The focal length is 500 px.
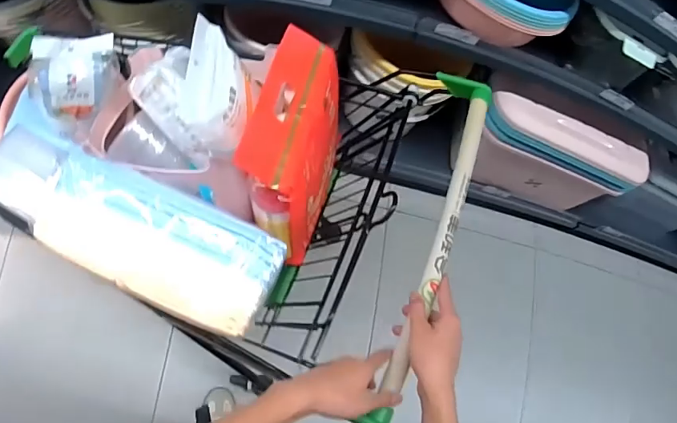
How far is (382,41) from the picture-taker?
1.22 meters

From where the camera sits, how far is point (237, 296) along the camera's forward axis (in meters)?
0.58

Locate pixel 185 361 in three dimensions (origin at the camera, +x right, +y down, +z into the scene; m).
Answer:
(-0.428, 0.425, 1.311)

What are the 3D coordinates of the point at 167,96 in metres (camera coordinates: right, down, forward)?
(-0.245, -0.178, 0.696)

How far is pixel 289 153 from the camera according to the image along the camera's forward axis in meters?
0.63

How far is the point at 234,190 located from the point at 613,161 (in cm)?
115.6

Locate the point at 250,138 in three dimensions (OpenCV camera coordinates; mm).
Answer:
(-110, -95, 629)

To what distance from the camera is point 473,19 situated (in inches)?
39.66

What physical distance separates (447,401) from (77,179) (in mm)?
533

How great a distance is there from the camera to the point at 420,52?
48.03 inches

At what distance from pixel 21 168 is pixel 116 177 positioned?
0.571 feet

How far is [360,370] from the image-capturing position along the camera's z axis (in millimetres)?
522

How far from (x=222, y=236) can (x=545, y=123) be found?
3.250 feet

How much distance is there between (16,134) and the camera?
675 mm

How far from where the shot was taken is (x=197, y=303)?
574 millimetres

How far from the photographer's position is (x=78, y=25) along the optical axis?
1.18 metres
